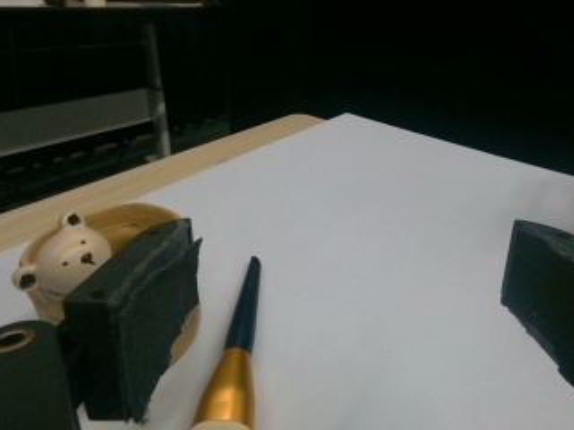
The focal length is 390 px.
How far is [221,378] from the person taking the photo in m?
0.201

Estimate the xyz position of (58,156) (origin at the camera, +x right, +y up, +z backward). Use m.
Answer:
(-1.126, 0.289, -2.003)

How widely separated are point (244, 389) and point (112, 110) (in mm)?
1786

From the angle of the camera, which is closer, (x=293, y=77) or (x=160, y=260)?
(x=160, y=260)

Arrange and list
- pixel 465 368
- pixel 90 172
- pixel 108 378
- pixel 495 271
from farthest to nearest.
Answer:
pixel 90 172 → pixel 495 271 → pixel 465 368 → pixel 108 378

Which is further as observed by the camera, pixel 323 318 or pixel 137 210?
pixel 323 318

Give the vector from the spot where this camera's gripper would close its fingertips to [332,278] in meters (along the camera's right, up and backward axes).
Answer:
(0.018, -0.042, -0.190)

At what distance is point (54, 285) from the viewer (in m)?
0.160

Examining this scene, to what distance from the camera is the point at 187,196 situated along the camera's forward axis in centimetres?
40.1

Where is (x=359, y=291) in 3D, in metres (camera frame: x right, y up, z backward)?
(0.055, -0.058, -0.292)

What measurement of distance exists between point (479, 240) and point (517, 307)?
0.307m

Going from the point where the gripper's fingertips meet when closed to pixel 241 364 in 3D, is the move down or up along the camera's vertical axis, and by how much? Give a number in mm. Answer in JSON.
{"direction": "down", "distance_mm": 73}

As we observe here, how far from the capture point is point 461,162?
1.664 feet

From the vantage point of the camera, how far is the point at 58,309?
0.577 ft

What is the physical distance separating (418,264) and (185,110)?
7.345 ft

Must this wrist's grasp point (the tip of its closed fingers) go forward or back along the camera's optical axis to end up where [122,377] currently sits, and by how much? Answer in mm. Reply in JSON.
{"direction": "back", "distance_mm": 50}

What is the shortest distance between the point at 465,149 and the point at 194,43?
6.551 feet

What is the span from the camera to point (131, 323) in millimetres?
63

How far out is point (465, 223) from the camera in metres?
0.380

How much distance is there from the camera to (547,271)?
0.070 meters

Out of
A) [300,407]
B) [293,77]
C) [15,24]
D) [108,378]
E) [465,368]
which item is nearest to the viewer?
[108,378]

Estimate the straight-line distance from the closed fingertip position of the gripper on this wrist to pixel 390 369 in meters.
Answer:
0.156

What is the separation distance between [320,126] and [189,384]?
451 millimetres

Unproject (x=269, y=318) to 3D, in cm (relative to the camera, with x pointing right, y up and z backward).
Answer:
(-1.1, -7.0, -26.6)

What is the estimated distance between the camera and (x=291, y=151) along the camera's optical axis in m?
0.508

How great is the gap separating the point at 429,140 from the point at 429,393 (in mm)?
426
